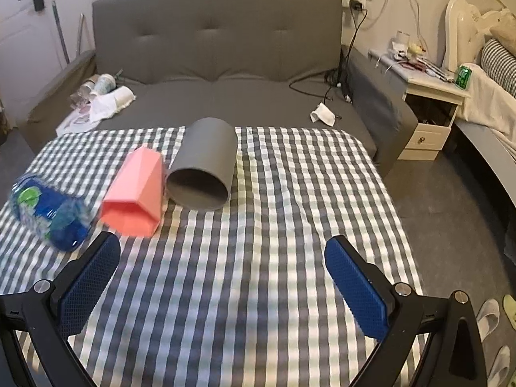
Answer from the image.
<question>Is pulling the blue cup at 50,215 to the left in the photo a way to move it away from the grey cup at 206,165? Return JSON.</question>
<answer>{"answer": "yes"}</answer>
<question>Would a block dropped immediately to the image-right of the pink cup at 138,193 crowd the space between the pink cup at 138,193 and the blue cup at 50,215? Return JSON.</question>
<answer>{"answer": "no"}</answer>
